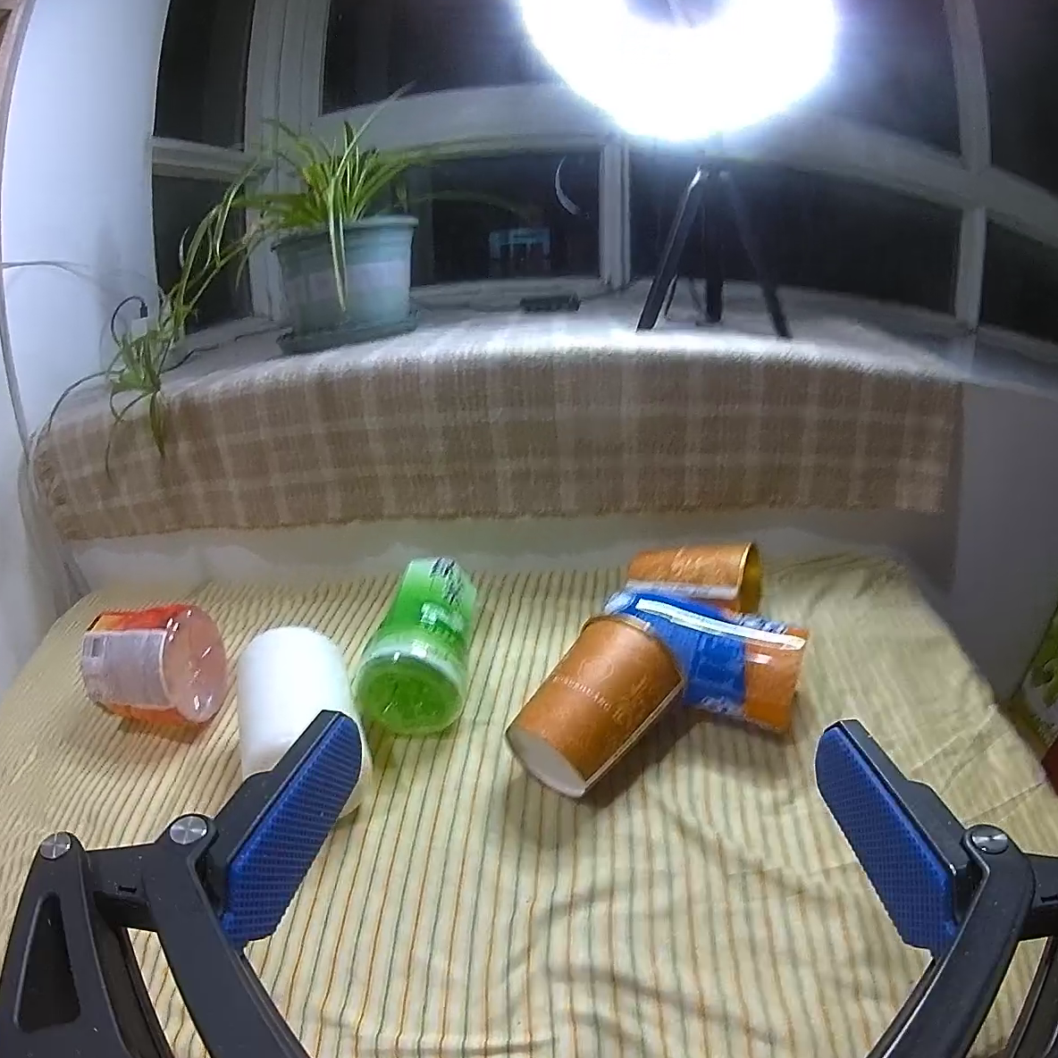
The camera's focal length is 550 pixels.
After turning the image a quarter turn clockwise, would the green bottle at (408, 686) sit above or below the brown paper cup at (617, 678)?
a. below
b. above
b. above
If the white cup at (294, 678) stays put and the brown paper cup at (617, 678) is nudged so they touch, which way is the brown paper cup at (617, 678) nudged, right or left, as the camera sees it?
a. left
b. right
a. left
If you stood opposite the camera facing the lens, which side is the white cup at (294, 678) on, left or right?
a. right
b. left
a. right
